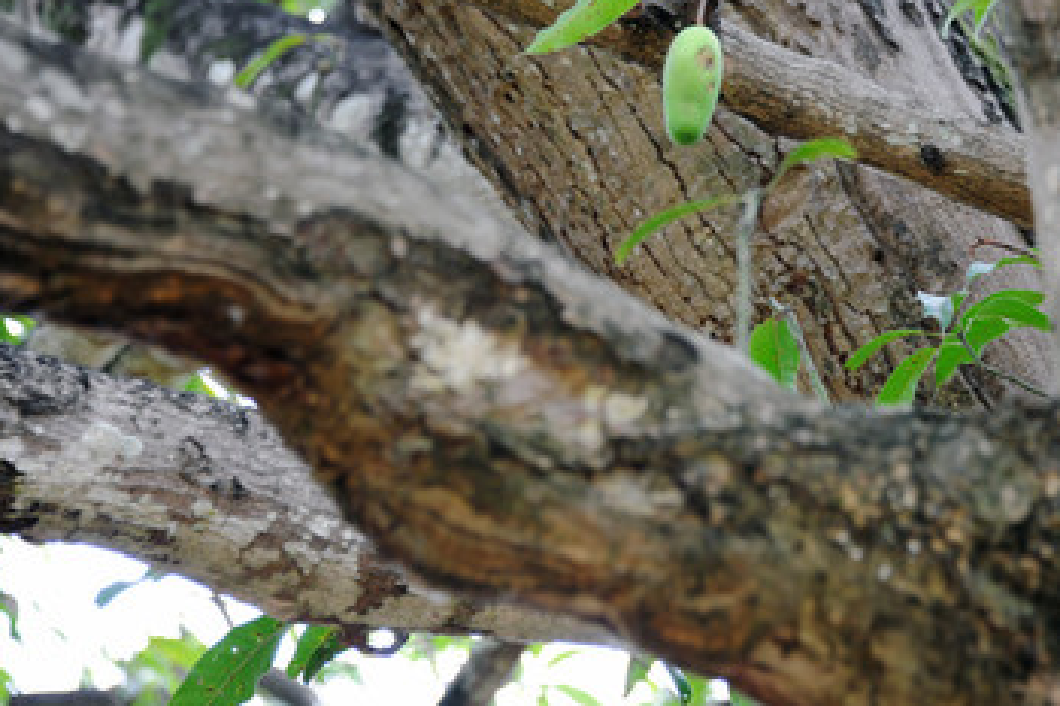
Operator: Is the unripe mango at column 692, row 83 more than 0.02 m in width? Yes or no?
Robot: yes
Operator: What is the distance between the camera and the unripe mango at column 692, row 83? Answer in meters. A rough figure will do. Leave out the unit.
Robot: 1.6
